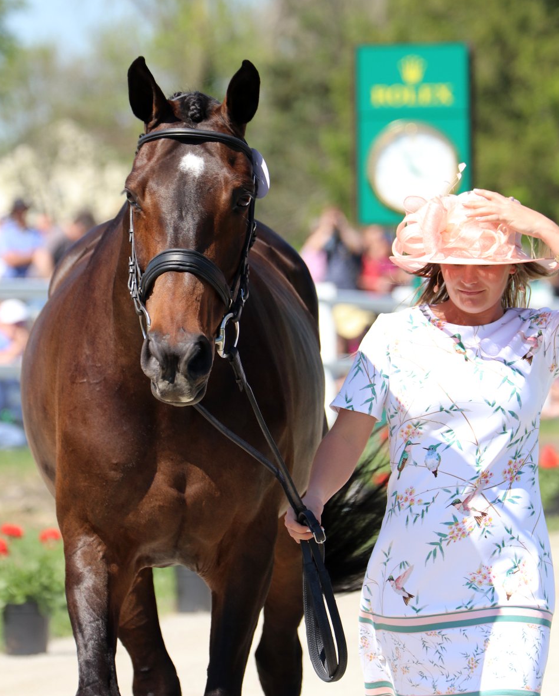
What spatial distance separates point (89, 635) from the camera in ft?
20.6

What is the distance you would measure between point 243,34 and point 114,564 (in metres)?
59.8

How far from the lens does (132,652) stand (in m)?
7.52

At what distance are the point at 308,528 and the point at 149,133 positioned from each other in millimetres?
1112

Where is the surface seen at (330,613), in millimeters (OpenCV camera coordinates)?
(135, 702, 6087)

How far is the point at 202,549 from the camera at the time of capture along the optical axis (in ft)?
21.8

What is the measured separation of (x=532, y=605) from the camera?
5743 millimetres

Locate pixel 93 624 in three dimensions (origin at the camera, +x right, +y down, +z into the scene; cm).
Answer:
(-51, 75, 629)

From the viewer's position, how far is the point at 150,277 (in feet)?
18.1

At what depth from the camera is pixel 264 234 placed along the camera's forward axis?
9859 millimetres

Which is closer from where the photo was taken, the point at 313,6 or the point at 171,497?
the point at 171,497

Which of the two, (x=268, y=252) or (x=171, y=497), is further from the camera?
(x=268, y=252)

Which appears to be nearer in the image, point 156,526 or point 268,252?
point 156,526

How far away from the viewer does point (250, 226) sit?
605cm

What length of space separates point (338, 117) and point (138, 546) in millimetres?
64963

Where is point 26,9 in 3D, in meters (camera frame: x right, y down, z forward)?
(-8.36, -11.19, 76.17)

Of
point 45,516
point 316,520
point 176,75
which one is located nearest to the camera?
point 316,520

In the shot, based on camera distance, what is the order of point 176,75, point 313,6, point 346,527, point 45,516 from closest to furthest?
point 346,527 → point 45,516 → point 176,75 → point 313,6

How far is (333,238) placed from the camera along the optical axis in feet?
75.8

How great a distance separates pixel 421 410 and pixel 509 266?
0.50 metres

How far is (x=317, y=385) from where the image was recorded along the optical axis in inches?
333

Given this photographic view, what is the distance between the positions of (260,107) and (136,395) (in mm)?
70510

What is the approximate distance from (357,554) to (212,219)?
139 inches
